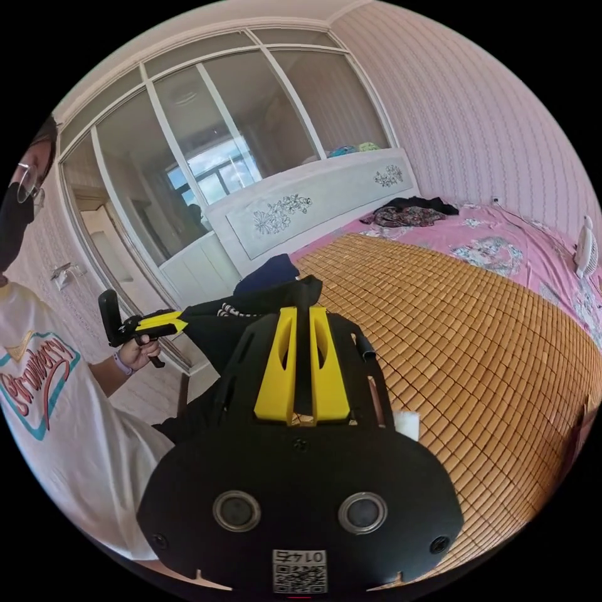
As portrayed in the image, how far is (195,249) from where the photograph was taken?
1104mm

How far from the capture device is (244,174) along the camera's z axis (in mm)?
982

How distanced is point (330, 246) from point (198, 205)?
96.4cm

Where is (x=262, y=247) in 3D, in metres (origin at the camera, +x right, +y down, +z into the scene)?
(-0.275, -0.416, 1.141)

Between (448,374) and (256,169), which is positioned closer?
(448,374)

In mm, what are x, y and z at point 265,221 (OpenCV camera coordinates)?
(-249, -580, 1083)

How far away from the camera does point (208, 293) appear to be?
123.7 centimetres

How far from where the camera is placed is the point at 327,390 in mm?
66

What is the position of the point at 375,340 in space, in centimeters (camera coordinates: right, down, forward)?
(19.4, 8.6, 44.1)

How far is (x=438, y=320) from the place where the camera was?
0.399 meters

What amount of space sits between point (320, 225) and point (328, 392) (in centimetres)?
131.8

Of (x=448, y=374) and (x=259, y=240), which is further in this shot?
(x=259, y=240)

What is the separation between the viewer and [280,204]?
1069 mm

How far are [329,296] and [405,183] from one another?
157.7 centimetres

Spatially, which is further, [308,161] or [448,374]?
[308,161]

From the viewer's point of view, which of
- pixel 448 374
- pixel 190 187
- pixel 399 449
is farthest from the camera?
pixel 190 187

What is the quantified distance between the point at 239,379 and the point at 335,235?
126.1cm

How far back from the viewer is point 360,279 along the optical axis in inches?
26.53

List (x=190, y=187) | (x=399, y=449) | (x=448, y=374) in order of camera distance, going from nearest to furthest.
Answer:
(x=399, y=449) → (x=448, y=374) → (x=190, y=187)

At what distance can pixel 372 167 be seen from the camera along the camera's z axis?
1.159 metres

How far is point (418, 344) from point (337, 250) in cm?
73.6

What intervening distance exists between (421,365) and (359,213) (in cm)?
131.5

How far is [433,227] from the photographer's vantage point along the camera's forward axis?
2.608 feet
